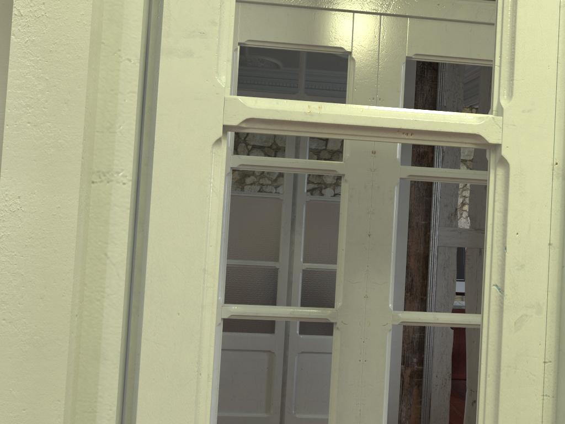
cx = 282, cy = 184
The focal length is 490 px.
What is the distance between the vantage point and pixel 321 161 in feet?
4.79

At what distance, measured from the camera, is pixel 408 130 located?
0.59 meters

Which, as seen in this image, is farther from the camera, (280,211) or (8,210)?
(280,211)

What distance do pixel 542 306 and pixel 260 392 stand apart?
2.62 m

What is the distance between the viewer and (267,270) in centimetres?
294

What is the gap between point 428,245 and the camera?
303 centimetres

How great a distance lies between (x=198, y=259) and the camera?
563 millimetres

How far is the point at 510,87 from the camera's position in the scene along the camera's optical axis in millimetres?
602

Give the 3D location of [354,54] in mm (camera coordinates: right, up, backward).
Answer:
(215, 387, -1458)

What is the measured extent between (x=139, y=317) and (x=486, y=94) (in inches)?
118

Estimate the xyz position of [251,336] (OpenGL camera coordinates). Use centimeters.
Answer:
(-19, -90, -291)

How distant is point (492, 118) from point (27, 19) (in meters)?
0.54

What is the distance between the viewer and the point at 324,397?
296 cm

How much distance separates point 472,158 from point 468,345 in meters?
3.50

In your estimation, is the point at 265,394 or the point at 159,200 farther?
the point at 265,394

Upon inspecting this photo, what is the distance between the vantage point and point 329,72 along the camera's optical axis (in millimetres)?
3004

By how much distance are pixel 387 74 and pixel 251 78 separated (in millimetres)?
1612

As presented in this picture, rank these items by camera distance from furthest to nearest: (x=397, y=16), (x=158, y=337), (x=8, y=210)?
(x=397, y=16), (x=158, y=337), (x=8, y=210)

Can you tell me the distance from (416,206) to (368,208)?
1680 millimetres

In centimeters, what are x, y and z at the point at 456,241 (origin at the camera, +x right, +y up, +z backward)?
(108, -35, -304)

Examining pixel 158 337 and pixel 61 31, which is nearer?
pixel 61 31

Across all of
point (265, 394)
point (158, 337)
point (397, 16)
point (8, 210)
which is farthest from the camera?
point (265, 394)

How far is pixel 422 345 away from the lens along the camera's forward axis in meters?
3.01
